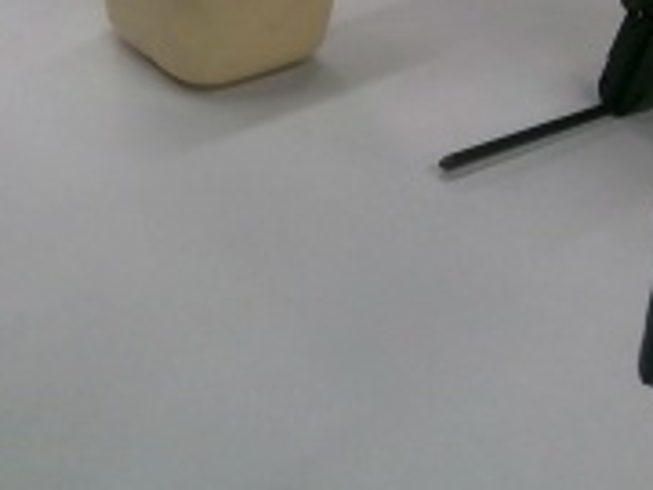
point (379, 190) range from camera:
11.6 in
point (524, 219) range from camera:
11.6 in
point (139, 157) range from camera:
11.2 in
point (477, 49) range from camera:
15.6 in
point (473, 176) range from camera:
12.3 in
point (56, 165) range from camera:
10.8 in
